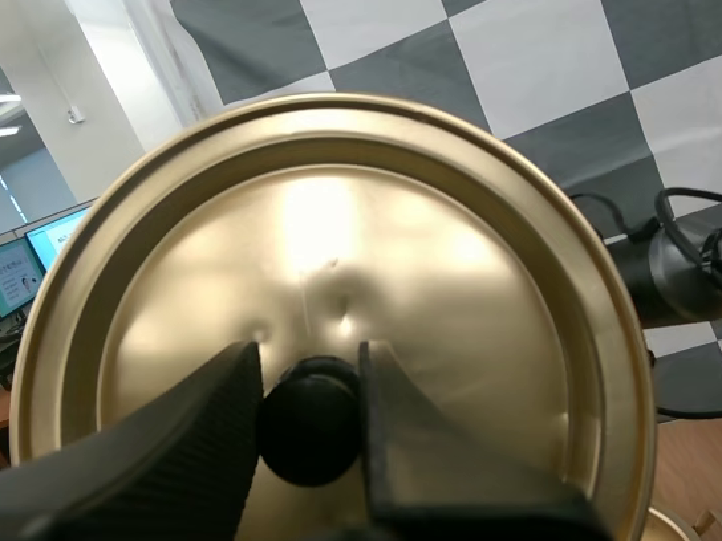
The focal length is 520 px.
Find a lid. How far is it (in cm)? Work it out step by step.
Pixel: (308, 226)
Edge pixels: (58, 258), (641, 342)
Size in the image = sqrt((641 - 58)^2 + (342 - 258)^2) = 589 px
Physical size ≈ 16.4 cm
Depth = focal length * physical size / size in the image = 520 * 16.4 / 589 = 14.5 cm
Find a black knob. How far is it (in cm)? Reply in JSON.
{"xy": [308, 419], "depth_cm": 11.4}
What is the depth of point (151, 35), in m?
0.645
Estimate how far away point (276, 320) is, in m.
0.149
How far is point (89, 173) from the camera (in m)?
4.305
